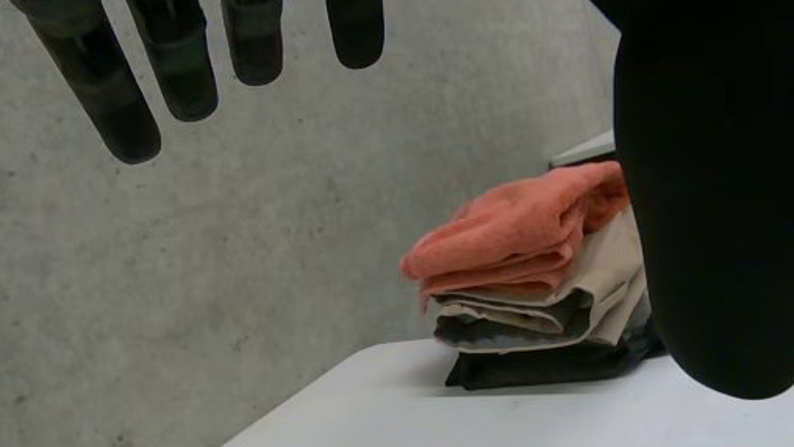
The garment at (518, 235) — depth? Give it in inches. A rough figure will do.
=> roughly 22 in
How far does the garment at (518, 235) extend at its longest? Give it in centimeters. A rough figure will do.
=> roughly 23 cm
